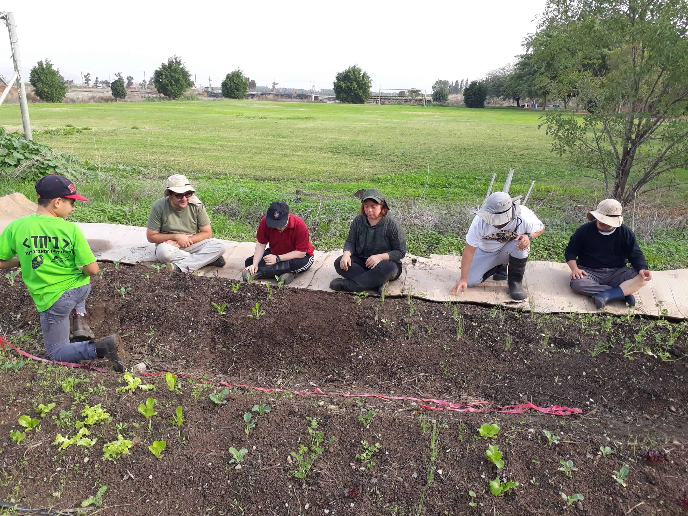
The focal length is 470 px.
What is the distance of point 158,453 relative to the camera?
2.33 metres

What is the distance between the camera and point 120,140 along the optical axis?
15.0m

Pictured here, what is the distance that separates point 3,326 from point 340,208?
4.47m

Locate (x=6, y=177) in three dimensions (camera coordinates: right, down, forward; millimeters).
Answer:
(-5551, -1330, 7711)

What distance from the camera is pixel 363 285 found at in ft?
14.7

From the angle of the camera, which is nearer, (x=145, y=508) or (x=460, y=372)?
(x=145, y=508)

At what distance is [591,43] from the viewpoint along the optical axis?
6.41m

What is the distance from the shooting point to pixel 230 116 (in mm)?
27344

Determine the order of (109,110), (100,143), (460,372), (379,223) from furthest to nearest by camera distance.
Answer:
(109,110) → (100,143) → (379,223) → (460,372)

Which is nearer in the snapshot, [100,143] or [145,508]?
[145,508]

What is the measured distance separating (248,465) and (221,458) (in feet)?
0.50

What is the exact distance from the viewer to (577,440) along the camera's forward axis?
98.9 inches

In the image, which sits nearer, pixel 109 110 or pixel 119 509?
pixel 119 509

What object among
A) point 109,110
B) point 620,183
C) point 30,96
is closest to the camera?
point 620,183

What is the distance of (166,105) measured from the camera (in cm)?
3781

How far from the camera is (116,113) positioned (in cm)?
2691

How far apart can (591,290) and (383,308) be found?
199 cm

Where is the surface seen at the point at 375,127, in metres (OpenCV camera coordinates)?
(1.49, -6.28, 22.48)

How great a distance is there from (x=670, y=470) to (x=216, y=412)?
7.80 feet

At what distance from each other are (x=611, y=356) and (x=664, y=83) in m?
4.57

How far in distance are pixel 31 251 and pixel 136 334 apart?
3.29 feet

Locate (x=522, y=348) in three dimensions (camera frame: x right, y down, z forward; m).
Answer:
(1.37, 0.69, 3.60)

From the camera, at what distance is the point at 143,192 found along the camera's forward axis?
7.76 metres
